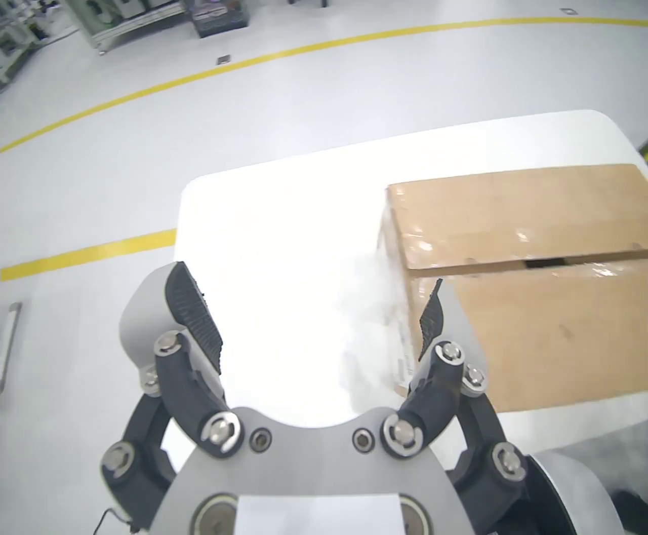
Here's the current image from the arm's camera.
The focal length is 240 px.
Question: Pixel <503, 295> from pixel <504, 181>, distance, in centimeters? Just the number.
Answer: 13.5

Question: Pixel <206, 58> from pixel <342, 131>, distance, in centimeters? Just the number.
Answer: 151.1

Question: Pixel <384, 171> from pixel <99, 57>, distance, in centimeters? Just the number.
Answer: 360.2

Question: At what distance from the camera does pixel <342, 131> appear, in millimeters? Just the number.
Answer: 1398

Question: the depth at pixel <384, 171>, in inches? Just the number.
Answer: 19.1

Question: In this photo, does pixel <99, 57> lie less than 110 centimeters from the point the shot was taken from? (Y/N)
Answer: N

